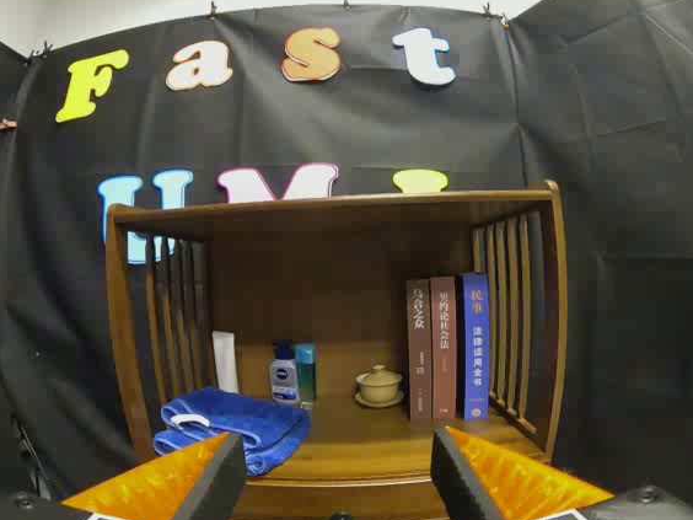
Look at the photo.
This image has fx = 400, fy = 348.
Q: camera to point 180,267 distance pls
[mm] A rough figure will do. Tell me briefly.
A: About 644 millimeters from the camera.
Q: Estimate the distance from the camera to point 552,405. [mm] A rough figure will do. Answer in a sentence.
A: It's roughly 420 millimeters from the lens.
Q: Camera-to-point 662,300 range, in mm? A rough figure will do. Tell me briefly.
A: About 751 millimeters.
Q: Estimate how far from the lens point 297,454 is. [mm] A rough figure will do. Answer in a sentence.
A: Point 297,454 sits about 500 millimeters away.
